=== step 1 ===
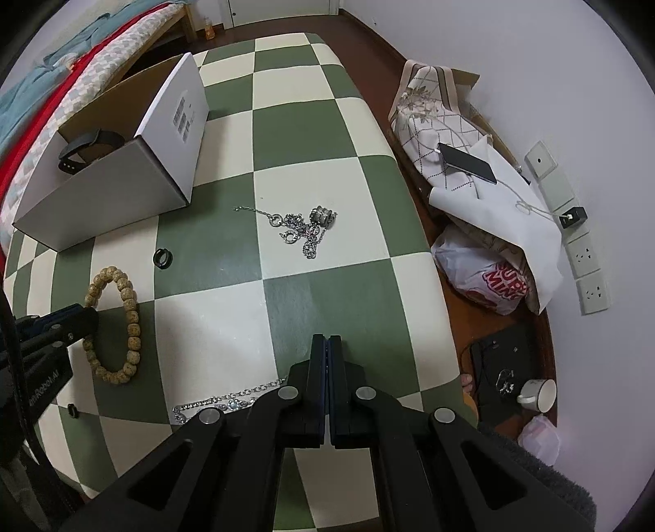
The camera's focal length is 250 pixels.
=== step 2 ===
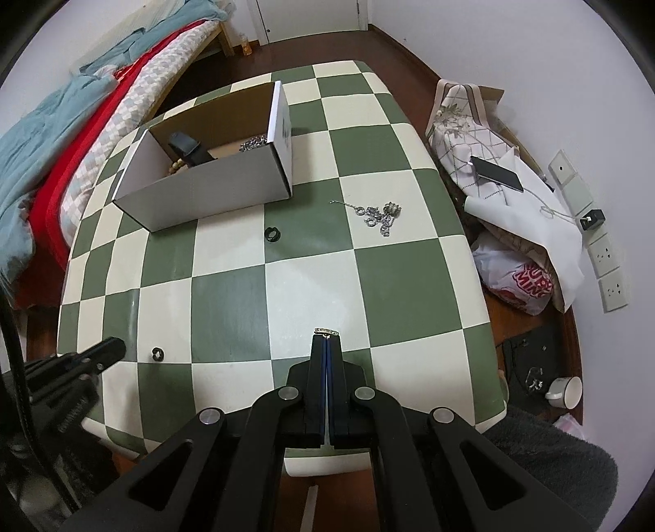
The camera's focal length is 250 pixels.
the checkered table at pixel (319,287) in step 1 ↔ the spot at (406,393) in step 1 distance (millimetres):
77
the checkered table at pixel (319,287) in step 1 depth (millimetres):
139
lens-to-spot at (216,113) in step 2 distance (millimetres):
227
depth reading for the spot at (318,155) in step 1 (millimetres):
165
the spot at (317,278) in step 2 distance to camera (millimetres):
200
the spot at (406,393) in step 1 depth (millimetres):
124
